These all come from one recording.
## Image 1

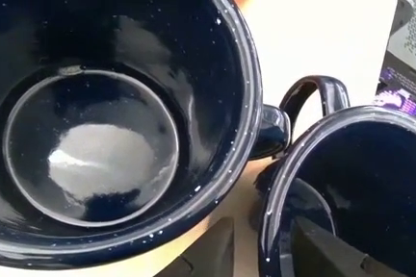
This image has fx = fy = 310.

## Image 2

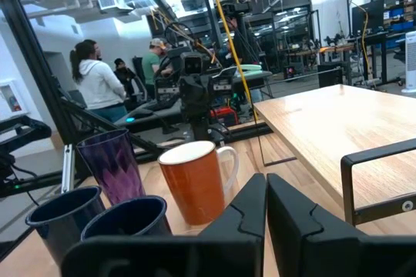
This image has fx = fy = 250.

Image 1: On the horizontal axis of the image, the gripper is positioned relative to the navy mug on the left.
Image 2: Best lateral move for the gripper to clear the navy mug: right.
